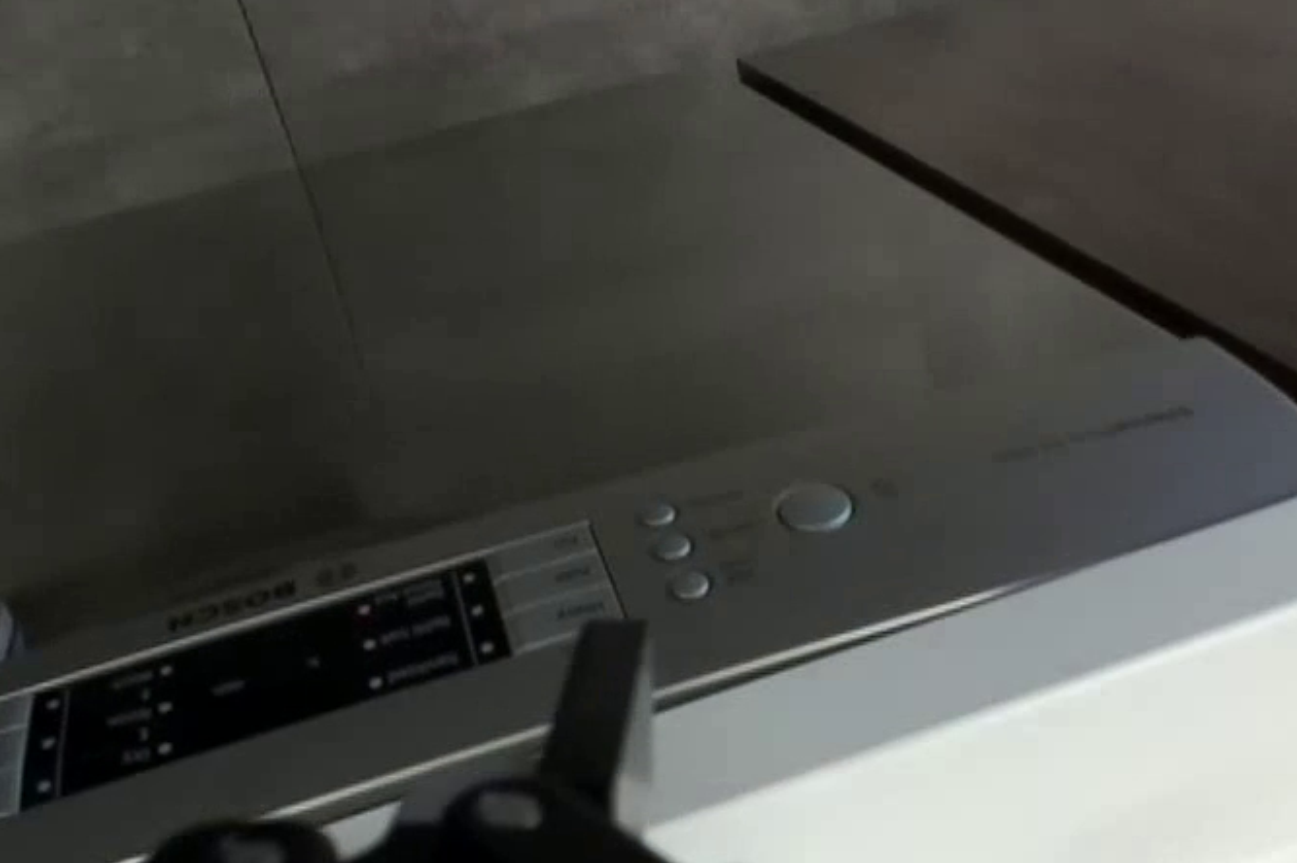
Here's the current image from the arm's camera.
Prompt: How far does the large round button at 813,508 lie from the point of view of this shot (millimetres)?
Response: ~393 millimetres.

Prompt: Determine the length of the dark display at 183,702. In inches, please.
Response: ~4.8 inches.

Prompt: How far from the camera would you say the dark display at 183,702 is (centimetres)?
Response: ~36.3 centimetres.

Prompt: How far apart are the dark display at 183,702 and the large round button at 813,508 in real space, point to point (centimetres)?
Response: ~17.1 centimetres.

